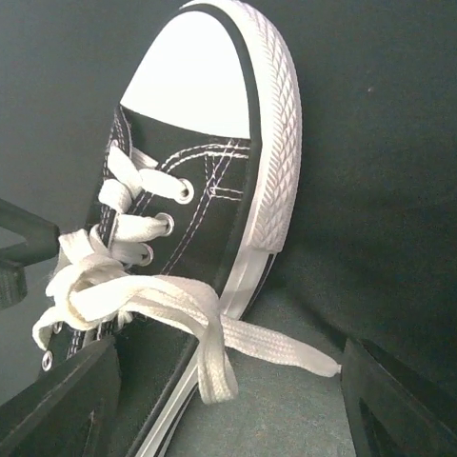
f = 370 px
**Question:** How far is the shoe displaced sideways from the gripper fingers?
**Answer:** 10 mm to the left

**Question:** Moving forward 40 mm along where it's aimed, does the hand stay short of the shoe? Write 1 for yes and 0 for no.
**Answer:** 1

**Question:** In the gripper's frame of reference, is the shoe up or down from the jaws' axis, and how much?
**Answer:** 33 mm up

